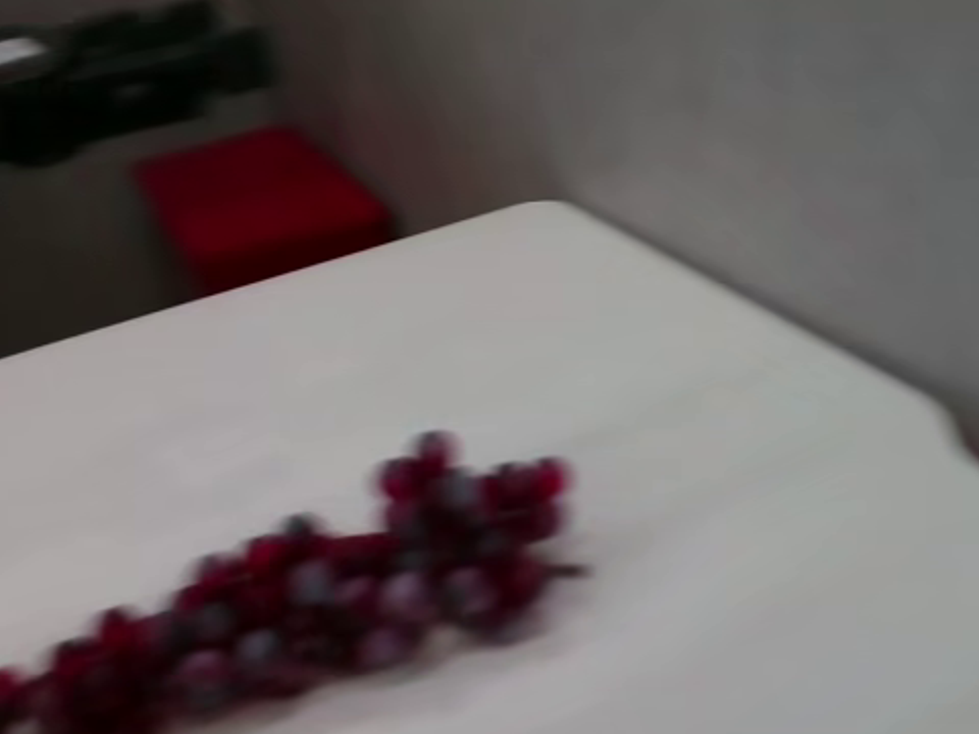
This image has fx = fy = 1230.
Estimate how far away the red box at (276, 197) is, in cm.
120.5
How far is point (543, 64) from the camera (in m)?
0.848
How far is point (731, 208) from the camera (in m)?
0.719
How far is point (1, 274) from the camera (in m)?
1.394
